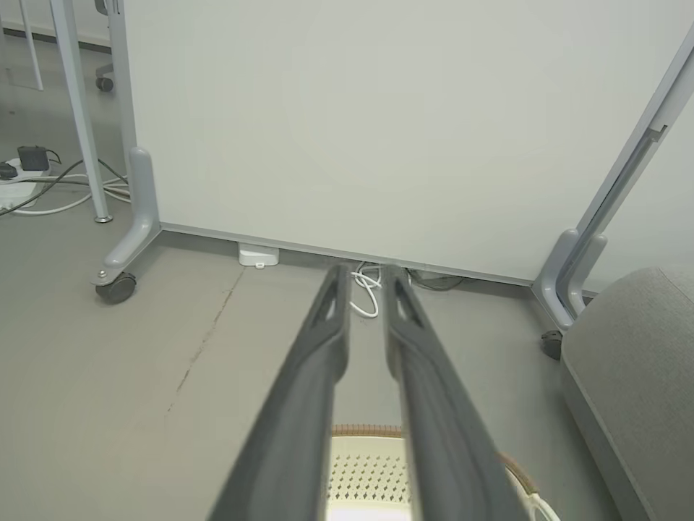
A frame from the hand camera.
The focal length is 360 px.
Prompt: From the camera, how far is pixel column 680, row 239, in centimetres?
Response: The camera is 76.7 centimetres from pixel column 680, row 239.

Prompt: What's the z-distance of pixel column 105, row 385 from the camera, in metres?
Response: It's roughly 0.578 metres from the lens.

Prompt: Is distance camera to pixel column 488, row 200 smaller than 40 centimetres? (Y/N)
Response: N

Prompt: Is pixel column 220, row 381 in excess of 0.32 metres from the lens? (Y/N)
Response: Y

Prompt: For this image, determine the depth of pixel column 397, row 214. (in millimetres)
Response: I'd estimate 779 millimetres.

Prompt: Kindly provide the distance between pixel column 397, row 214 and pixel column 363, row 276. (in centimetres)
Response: Estimated: 19.1 centimetres.

